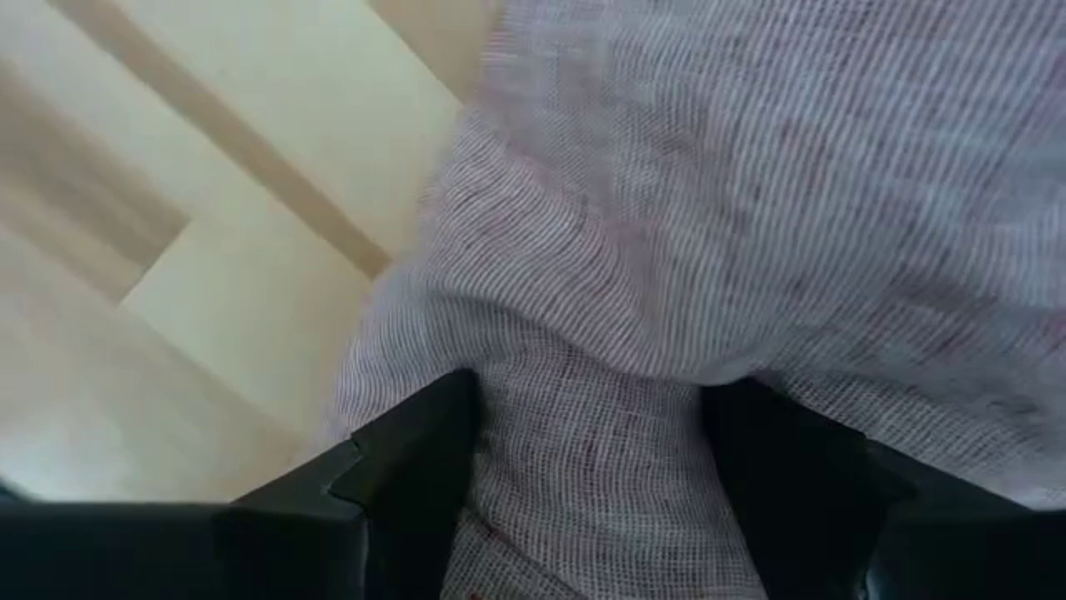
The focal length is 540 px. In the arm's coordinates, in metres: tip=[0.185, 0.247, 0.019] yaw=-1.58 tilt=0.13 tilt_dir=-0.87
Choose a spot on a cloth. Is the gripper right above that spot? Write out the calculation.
Cloth: pixel (587, 359)
Spot straight below the gripper: (591, 395)
Offset right in the picture ≈ -0.003 m
Offset up in the picture ≈ 0.012 m
Picture right, in the arm's axes = (cos(yaw), sin(yaw)) = (cos(-1.58), sin(-1.58)) = (-0.009, -1.000)
Picture up, in the arm's axes = (-sin(yaw), cos(yaw)) = (1.000, -0.009)
Move = offset right · picture right + offset up · picture up = -0.003 · (-0.009, -1.000) + 0.012 · (1.000, -0.009) = (0.012, 0.003) m
Target = tip + move = (0.185, 0.247) + (0.012, 0.003) = (0.197, 0.250) m
Length of the move = √(0.012² + 0.003²) = 0.012 m
Lined up (within 0.02 m)? 0.012 < 0.02, so yes
